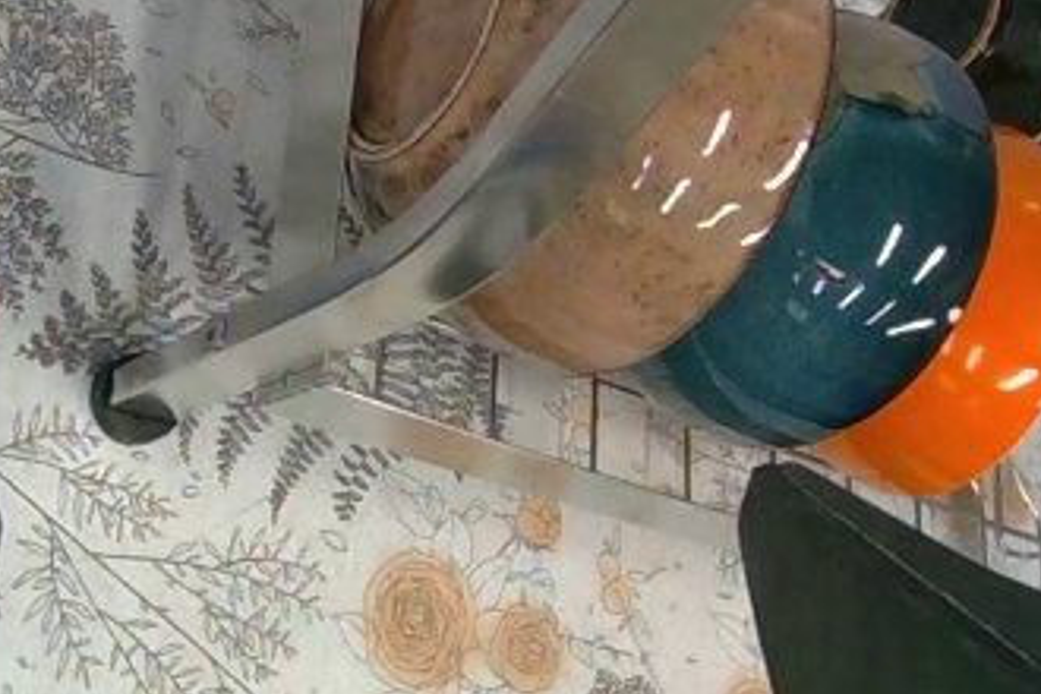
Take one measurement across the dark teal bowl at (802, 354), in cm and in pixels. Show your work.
Real size ~ 10.7 cm
Edges: (745, 434), (958, 65)
Apparent size = sqrt((958 - 745)**2 + (434 - 65)**2) = 426 px
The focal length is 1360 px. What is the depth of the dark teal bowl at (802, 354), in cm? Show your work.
Distance from the camera = focal length * real size / apparent size = 1360 * 10.7 / 426 = 34.2 cm
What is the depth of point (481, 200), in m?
0.234
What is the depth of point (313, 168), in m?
0.329
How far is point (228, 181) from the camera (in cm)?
38.7
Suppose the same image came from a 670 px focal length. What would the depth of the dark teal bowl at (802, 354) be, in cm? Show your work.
Distance from the camera = focal length * real size / apparent size = 670 * 10.7 / 426 = 16.8 cm
